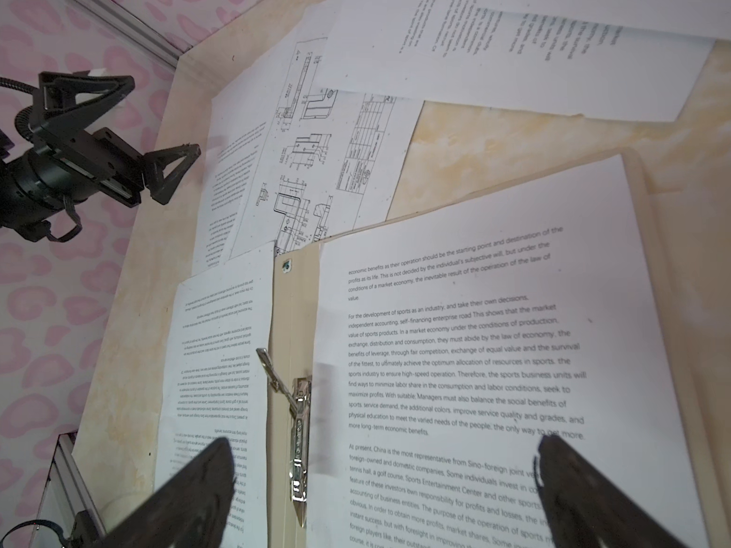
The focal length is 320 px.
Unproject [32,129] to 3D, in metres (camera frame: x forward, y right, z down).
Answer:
(0.293, -0.288, -0.118)

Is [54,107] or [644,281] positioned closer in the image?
[644,281]

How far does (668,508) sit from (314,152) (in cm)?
32.4

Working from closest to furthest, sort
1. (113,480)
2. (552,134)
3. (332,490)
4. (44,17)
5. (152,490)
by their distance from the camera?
(552,134)
(332,490)
(152,490)
(113,480)
(44,17)

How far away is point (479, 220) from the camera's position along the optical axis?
19.2 centimetres

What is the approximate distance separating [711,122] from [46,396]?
921mm

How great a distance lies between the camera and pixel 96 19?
59.6 centimetres

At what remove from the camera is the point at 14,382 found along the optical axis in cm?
58.1

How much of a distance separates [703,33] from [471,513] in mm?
250

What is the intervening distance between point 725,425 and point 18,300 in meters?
0.862

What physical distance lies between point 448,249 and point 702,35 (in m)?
0.152

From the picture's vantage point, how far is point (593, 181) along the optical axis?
0.158 metres

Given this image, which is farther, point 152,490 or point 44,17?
point 44,17

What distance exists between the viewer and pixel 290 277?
0.297 metres

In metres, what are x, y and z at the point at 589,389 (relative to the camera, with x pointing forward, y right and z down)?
(0.143, 0.106, 0.051)

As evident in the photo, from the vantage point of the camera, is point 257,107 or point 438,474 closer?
point 438,474

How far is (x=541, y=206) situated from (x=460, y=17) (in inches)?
6.20

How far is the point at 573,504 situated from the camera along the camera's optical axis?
73mm

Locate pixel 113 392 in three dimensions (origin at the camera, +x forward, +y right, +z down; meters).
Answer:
(0.511, -0.386, 0.171)

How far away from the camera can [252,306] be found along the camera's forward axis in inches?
12.81

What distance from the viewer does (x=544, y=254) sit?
6.52 inches

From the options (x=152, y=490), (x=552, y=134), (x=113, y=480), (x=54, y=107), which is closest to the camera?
(x=552, y=134)

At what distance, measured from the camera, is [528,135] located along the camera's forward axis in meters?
0.184
